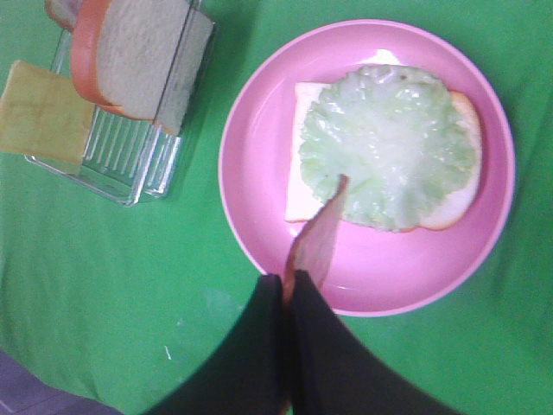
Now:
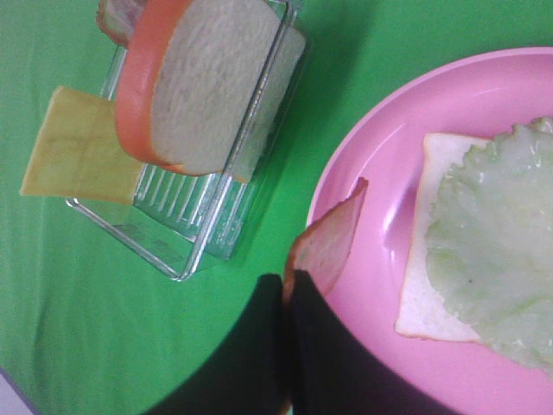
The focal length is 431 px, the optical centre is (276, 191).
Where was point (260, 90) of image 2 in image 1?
[178, 57]
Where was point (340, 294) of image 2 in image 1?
[247, 204]
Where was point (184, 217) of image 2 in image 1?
[127, 170]
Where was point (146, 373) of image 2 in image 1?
[102, 298]
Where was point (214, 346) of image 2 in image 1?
[157, 266]
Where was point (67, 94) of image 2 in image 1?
[24, 67]
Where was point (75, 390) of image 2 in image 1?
[39, 326]
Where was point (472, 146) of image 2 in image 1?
[323, 88]
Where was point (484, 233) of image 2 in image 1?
[332, 142]
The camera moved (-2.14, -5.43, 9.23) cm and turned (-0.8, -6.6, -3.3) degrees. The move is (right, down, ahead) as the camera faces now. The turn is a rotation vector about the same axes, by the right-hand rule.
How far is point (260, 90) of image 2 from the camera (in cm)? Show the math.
Match in image 1: (178, 57)
Lens distortion: small
Corrected for the turn = (178, 57) rotated by (0.8, 6.6, 3.3) degrees = (237, 49)
Shift in y = 49 − 90 = -41 px
Pixels from centre = 49 − 191 = -142 px
Depth = (focal length × move down − pixels from centre × move ahead) ÷ shift = (431 × (-5.43) − (-142) × 9.23) ÷ (-41) = (-2340.33 − (-1310.66)) ÷ (-41) = -1029.67 ÷ (-41) = 25.1 cm
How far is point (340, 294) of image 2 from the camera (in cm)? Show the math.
Match in image 1: (247, 204)
Lens distortion: small
Corrected for the turn = (247, 204) rotated by (0.8, 6.6, 3.3) degrees = (296, 198)
Shift in y = 198 − 294 = -96 px
Pixels from centre = 198 − 191 = 7 px
Depth = (focal length × move down − pixels from centre × move ahead) ÷ shift = (431 × (-5.43) − 7 × 9.23) ÷ (-96) = (-2340.33 − 64.61) ÷ (-96) = -2404.94 ÷ (-96) = 25.1 cm
